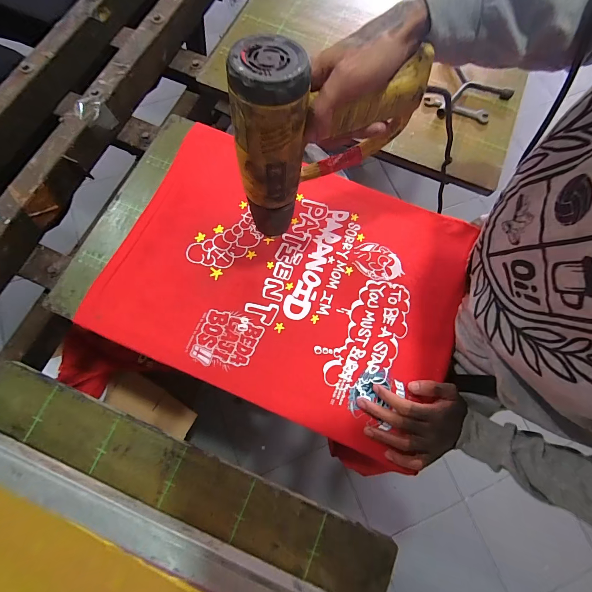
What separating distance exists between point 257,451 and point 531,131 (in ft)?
4.149

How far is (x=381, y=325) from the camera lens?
0.462 meters

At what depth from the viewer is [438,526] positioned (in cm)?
113.9

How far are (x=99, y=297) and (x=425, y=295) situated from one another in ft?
1.654

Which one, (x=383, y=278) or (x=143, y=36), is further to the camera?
(x=143, y=36)

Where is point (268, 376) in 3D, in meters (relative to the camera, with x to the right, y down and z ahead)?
(-0.040, 0.119, 0.438)

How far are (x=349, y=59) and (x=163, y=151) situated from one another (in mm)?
396

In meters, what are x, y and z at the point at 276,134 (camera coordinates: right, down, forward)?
(-0.018, -0.147, 0.270)

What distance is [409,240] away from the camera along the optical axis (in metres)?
0.497

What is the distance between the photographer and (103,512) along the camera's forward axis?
0.343 meters

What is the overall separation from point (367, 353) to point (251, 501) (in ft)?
0.831

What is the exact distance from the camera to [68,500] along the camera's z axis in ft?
1.123

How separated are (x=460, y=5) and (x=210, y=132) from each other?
1.331 ft

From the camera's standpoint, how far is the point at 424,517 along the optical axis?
1.145 meters

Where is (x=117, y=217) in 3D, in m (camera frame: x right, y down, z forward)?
(-0.296, -0.130, 0.493)

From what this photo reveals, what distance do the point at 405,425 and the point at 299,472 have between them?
0.978 m

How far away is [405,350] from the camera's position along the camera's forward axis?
0.452m

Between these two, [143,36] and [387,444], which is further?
[143,36]

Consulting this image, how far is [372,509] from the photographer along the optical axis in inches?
45.31

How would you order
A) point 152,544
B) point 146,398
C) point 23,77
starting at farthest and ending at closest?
point 146,398
point 23,77
point 152,544

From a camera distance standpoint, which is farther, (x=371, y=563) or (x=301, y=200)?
(x=301, y=200)

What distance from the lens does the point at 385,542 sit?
0.387 metres

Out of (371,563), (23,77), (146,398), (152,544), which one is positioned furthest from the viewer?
(146,398)
